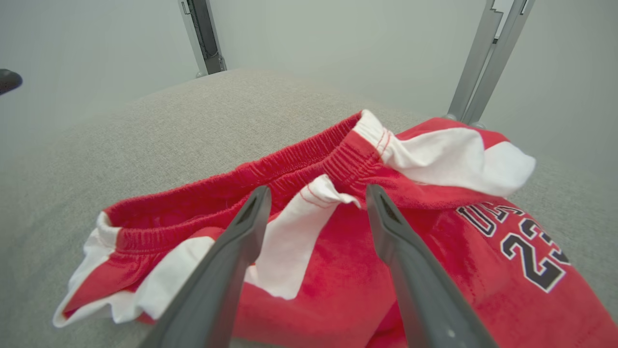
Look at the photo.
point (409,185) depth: 121 millimeters.
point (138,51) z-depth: 715 millimeters.
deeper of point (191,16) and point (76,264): Point (191,16).
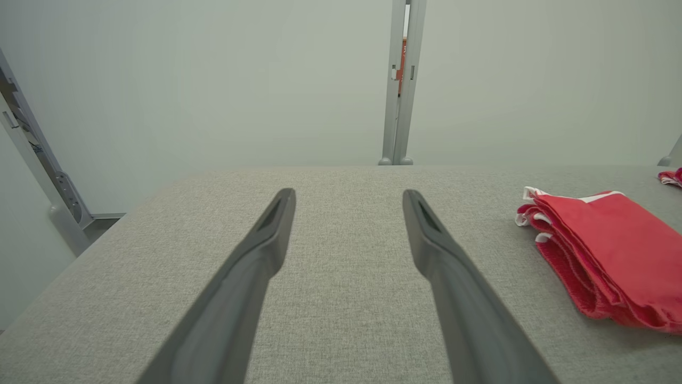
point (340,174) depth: 429 millimeters.
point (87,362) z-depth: 186 millimeters.
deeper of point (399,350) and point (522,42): Point (522,42).
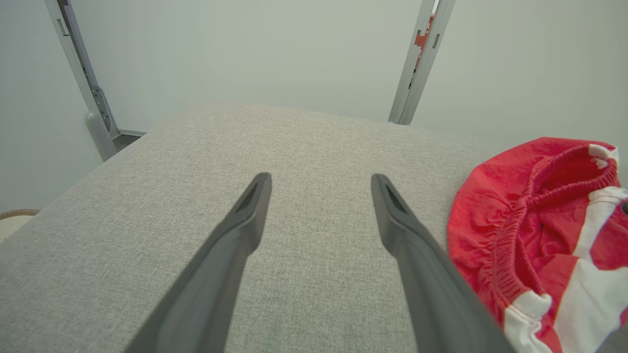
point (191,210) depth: 230 millimeters.
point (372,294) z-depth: 183 millimeters.
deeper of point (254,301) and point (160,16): Point (160,16).
